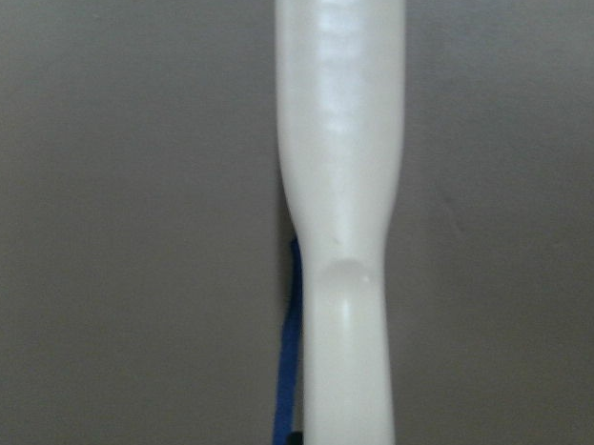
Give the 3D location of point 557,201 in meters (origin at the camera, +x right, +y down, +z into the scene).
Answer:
(0.125, -0.010, 0.211)

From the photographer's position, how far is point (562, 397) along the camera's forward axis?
0.211 metres

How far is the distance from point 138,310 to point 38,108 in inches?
5.39

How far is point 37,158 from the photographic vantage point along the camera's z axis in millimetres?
268

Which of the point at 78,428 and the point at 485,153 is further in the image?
the point at 78,428

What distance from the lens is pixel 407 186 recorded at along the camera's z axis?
22.4cm

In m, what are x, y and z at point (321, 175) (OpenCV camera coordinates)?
(0.009, -0.017, 0.163)

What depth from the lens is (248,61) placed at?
0.240 metres

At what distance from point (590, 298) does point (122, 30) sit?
28.6 centimetres

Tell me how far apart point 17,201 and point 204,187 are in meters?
0.123

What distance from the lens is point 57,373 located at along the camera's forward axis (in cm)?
26.7

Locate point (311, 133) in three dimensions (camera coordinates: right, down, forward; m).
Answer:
(0.005, -0.034, 0.166)

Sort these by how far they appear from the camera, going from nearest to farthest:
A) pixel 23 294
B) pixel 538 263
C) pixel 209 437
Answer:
pixel 538 263 → pixel 209 437 → pixel 23 294

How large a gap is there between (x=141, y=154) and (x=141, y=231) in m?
0.044

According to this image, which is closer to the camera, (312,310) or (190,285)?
(312,310)

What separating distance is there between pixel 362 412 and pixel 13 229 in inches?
9.50

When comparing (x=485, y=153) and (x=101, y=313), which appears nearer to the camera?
(x=485, y=153)

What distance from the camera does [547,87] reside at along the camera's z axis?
0.691ft

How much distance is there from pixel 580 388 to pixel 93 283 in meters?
0.264

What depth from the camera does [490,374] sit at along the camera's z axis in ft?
0.714

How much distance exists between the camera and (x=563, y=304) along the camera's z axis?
0.692ft

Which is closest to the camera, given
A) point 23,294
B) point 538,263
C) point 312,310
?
point 312,310

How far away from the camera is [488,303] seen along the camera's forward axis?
217 mm
